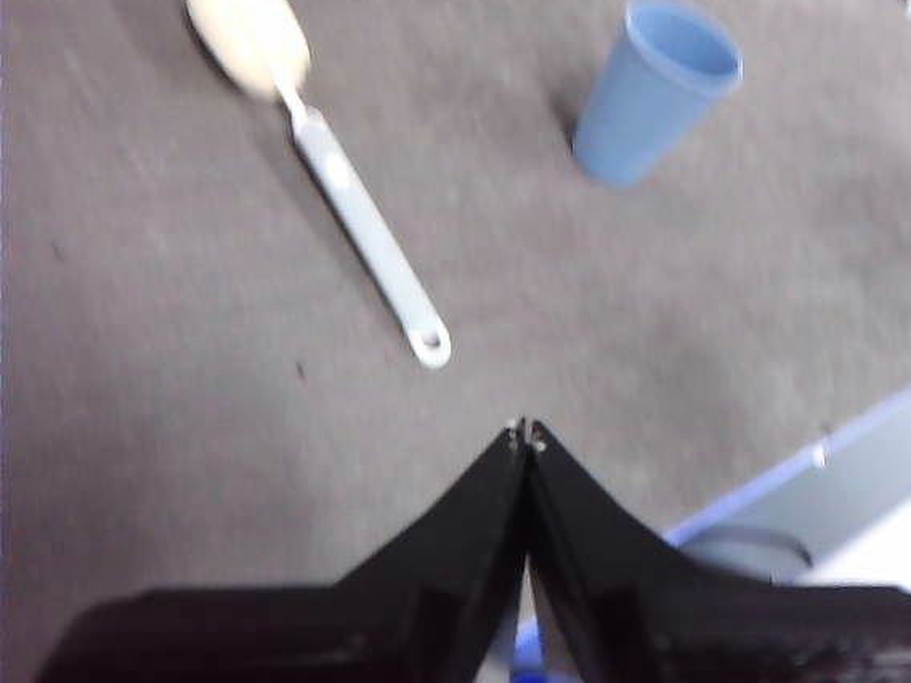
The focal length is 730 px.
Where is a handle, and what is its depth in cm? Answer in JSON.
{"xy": [425, 331], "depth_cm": 37.2}
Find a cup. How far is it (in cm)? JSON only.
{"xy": [661, 106], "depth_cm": 44.7}
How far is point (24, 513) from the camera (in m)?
0.270
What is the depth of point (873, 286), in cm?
55.7
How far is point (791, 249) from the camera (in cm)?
54.5
